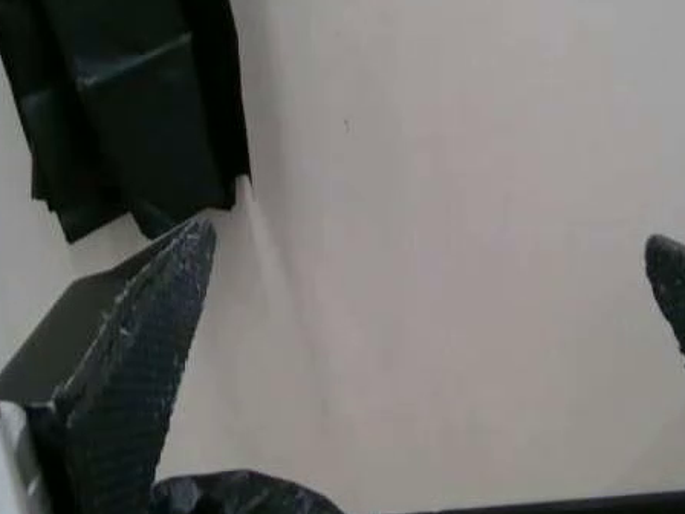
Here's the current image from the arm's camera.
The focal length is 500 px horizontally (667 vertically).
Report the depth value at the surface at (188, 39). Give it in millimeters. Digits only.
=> 448
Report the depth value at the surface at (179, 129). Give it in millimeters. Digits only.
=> 477
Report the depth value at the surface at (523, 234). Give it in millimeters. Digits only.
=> 543
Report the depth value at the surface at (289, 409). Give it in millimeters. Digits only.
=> 625
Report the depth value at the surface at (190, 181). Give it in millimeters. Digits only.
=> 491
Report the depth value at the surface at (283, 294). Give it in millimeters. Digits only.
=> 583
